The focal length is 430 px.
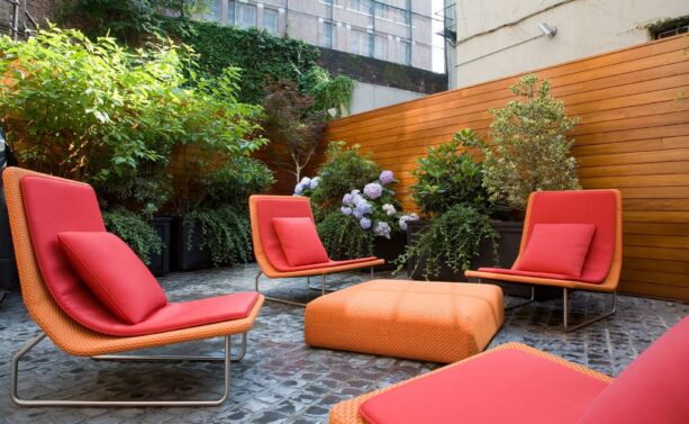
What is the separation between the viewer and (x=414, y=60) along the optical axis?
59.4 ft

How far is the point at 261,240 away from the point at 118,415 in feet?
7.20

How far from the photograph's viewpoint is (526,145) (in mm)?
3936

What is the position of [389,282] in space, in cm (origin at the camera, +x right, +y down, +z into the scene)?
(31, 49, 292)

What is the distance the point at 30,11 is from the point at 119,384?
9.72 metres

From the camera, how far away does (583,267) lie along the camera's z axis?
3104 millimetres

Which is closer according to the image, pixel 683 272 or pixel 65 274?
pixel 65 274

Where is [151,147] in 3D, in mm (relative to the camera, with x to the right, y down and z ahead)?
(-2322, -769, 5109)

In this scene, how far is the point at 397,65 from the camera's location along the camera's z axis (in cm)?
1348

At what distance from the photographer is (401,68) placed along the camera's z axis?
13.6 meters

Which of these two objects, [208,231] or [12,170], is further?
[208,231]

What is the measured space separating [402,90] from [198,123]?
8168mm

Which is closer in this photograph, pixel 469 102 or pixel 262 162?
pixel 469 102

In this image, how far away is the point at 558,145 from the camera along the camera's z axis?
3850mm

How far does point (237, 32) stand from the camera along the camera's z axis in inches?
388

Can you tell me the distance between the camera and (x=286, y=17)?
45.7ft

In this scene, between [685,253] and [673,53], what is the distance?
1733 millimetres

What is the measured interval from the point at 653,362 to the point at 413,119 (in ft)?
18.2

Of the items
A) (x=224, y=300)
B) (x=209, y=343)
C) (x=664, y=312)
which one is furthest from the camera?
(x=664, y=312)

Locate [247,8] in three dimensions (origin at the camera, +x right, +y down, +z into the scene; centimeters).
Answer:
(-306, -644, 1348)

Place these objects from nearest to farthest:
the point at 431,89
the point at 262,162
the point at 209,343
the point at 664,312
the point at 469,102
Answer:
the point at 209,343 → the point at 664,312 → the point at 469,102 → the point at 262,162 → the point at 431,89

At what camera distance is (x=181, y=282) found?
4715 mm

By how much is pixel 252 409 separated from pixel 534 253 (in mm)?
2457
